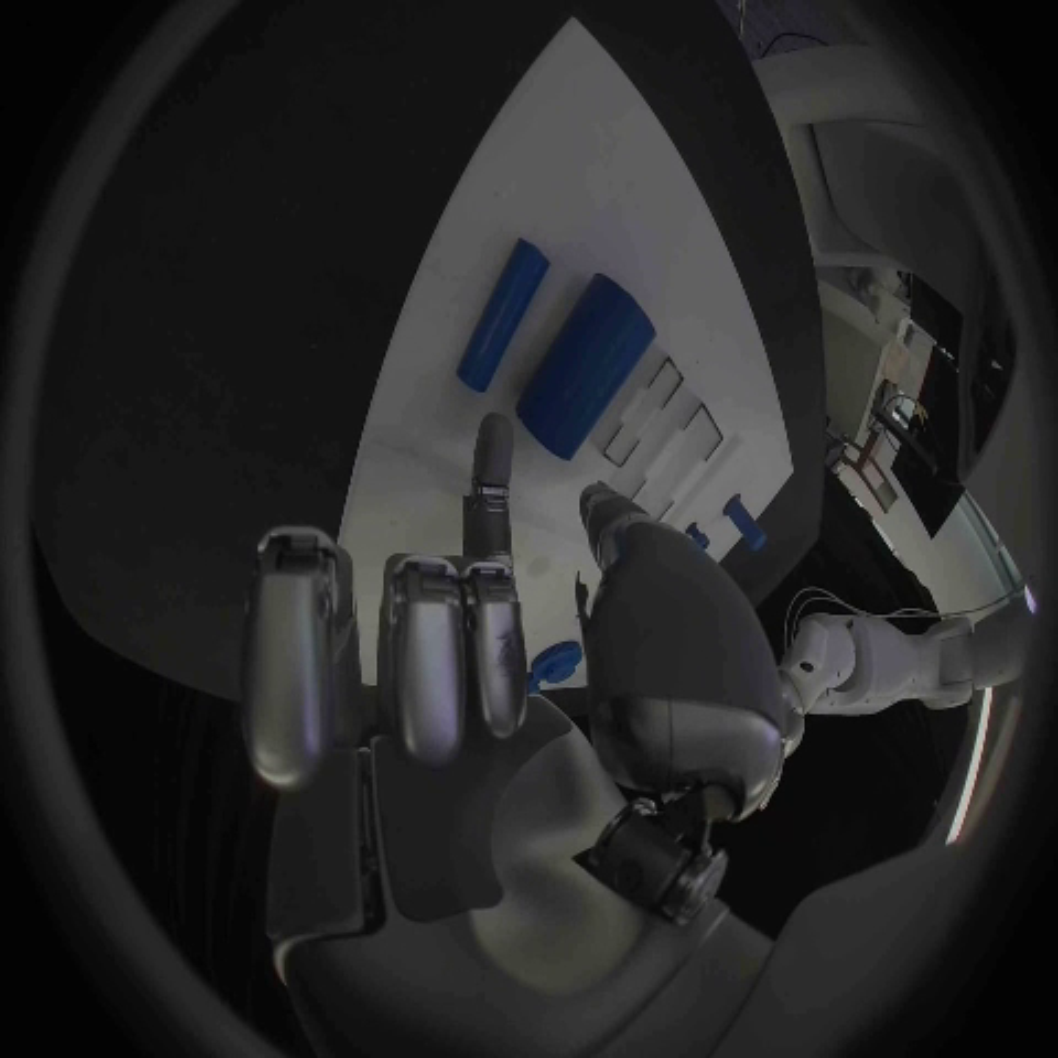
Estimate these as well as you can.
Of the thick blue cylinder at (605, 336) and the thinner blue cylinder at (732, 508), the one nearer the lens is the thick blue cylinder.
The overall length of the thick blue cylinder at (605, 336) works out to 6cm.
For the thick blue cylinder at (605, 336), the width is 3cm.
